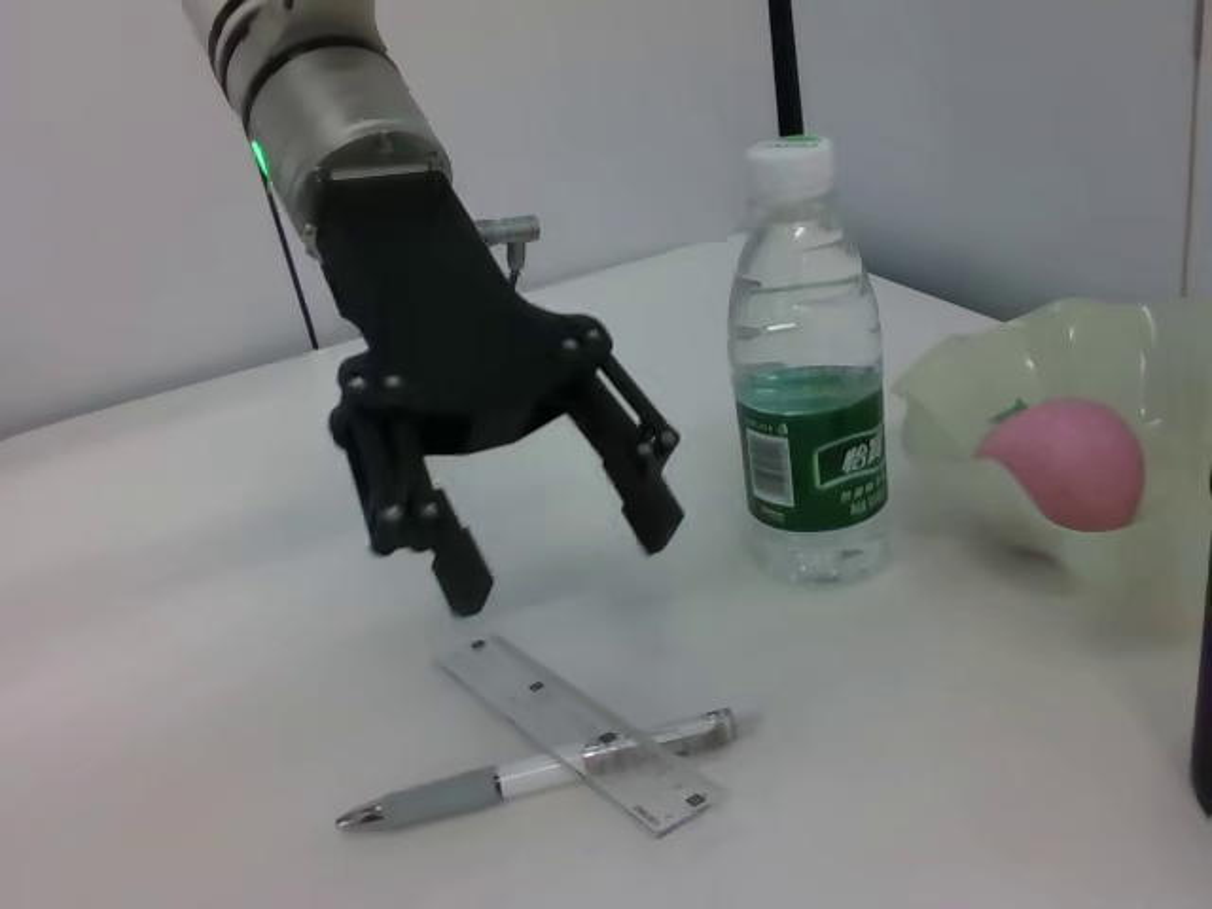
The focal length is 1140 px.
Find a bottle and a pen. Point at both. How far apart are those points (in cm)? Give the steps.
Bottle: at (805, 345), depth ~ 42.8 cm
Pen: at (464, 794), depth ~ 38.6 cm
Offset across the image ~ 19.7 cm
Depth offset = 42.8 - 38.6 = 4.2 cm
Total distance = sqrt(offset across the image**2 + depth offset**2) = sqrt(19.7**2 + 4.2**2) = 20.1 cm
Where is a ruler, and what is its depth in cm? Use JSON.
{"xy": [654, 786], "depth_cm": 38.2}
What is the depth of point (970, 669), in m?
0.415
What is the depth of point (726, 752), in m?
0.395
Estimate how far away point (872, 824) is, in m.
0.357
